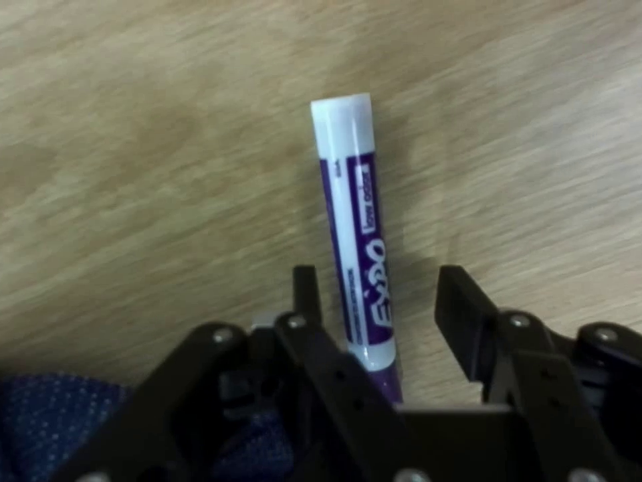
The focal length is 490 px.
- farther from lens, pixel [55, 458] or pixel [23, 313]: pixel [23, 313]
- pixel [49, 386] depth estimate (inches): 6.5
- 3D distance between pixel [429, 276] and pixel [23, 313] (inches): 6.0
- sensor-to-pixel [429, 276] distance (inches): 7.2
- depth reading for pixel [145, 217] (inches): 6.8
- pixel [103, 367] z distance from camera (inches): 7.4
- pixel [19, 319] z-depth (inches): 7.1
- pixel [145, 217]–pixel [49, 386] distance (inches): 2.7
